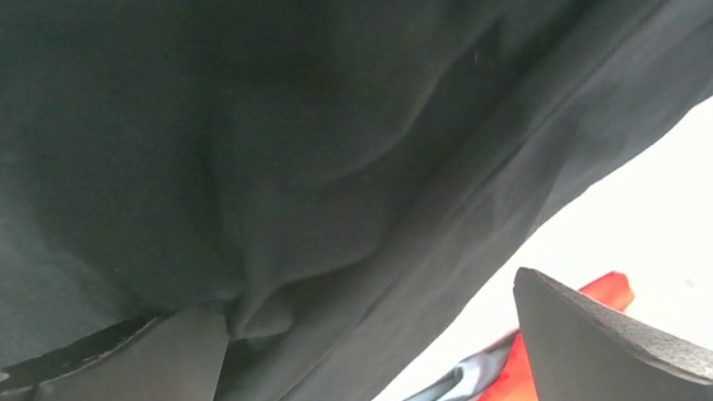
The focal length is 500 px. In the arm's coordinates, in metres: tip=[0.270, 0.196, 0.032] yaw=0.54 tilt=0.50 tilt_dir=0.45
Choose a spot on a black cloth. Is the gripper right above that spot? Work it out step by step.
Black cloth: pixel (299, 121)
Spot straight below the gripper: (365, 272)
Offset right in the picture ≈ -0.007 m
Offset up in the picture ≈ 0.050 m
Picture right, in the arm's axes = (cos(yaw), sin(yaw)) = (cos(0.54), sin(0.54)) = (0.858, 0.514)
Picture up, in the arm's axes = (-sin(yaw), cos(yaw)) = (-0.514, 0.858)
Move = offset right × picture right + offset up × picture up = -0.007 × (0.858, 0.514) + 0.050 × (-0.514, 0.858) = (-0.032, 0.039) m
New position = tip + move = (0.270, 0.196) + (-0.032, 0.039) = (0.238, 0.235) m
Length of the move = √((-0.032)² + 0.039²) = 0.050 m
Lined up (within 0.02 m)? 0.050 ≥ 0.02, so no
